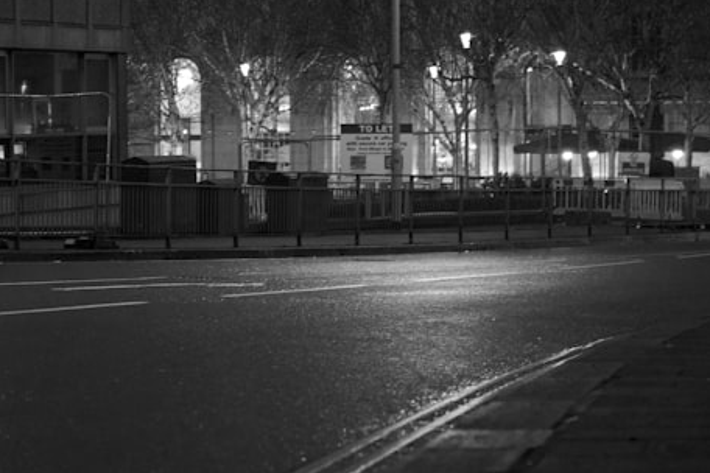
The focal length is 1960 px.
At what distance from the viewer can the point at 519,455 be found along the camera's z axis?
6074 millimetres

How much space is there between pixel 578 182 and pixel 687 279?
1089 inches

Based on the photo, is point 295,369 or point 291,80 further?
point 291,80

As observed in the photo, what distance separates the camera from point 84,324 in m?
11.7

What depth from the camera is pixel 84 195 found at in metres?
29.2

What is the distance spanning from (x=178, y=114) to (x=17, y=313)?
63.7 metres

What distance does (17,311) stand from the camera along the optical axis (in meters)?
12.6

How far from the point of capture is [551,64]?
230 ft

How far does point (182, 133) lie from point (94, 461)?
232 ft

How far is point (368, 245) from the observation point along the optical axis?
3223 centimetres

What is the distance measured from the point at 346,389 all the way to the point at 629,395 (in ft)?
4.97

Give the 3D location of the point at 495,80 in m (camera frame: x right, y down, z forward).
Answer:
(5.28, -5.87, 73.67)

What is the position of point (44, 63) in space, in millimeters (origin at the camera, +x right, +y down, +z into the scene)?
(-6464, -3613, 40527)

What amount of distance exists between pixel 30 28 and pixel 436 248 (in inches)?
445

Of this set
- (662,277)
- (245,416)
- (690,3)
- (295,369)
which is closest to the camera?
(245,416)

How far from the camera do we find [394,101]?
146 feet

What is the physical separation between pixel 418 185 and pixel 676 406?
31.0m

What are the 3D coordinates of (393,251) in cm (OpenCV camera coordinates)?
(60, 23, 3112)

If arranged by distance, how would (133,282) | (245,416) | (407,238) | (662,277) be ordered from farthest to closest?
(407,238)
(662,277)
(133,282)
(245,416)

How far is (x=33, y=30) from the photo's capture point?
130 feet

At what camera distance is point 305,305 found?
13610 mm

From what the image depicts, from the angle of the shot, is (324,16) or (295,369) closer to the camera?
(295,369)

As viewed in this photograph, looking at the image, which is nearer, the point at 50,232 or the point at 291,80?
the point at 50,232
